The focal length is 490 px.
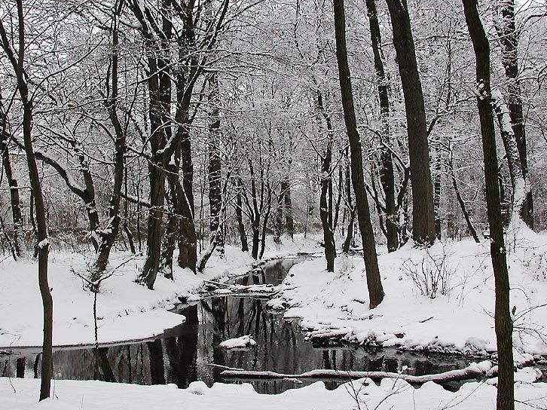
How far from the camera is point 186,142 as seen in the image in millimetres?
19169

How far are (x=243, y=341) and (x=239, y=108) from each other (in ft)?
38.9

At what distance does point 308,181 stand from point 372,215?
10271 mm

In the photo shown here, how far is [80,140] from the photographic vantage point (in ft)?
48.2

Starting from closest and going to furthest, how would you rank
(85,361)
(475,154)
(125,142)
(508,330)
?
(508,330), (85,361), (125,142), (475,154)

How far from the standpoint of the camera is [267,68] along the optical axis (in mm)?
13885

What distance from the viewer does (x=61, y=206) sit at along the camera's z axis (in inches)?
1392

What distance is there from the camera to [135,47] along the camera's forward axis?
12449 mm

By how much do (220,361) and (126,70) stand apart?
9.80 m

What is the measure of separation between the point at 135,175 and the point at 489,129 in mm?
20382

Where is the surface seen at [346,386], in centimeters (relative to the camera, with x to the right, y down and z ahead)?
(89, 223, 606)

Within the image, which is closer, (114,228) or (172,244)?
(114,228)

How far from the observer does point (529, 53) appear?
16.9 m

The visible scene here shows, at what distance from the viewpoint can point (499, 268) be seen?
4.13 meters

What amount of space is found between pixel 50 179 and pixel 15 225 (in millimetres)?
9289

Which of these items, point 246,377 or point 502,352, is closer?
point 502,352

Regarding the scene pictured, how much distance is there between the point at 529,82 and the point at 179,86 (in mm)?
12583

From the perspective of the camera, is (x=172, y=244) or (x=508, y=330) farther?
(x=172, y=244)

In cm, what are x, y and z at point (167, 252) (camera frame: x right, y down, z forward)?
(-373, 168, 1709)

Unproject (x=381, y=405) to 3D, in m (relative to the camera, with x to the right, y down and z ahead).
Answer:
(1.13, 2.10, 5.16)

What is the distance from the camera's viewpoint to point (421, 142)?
11643mm

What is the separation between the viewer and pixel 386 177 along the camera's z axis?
54.0ft

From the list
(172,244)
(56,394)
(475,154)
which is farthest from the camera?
(475,154)
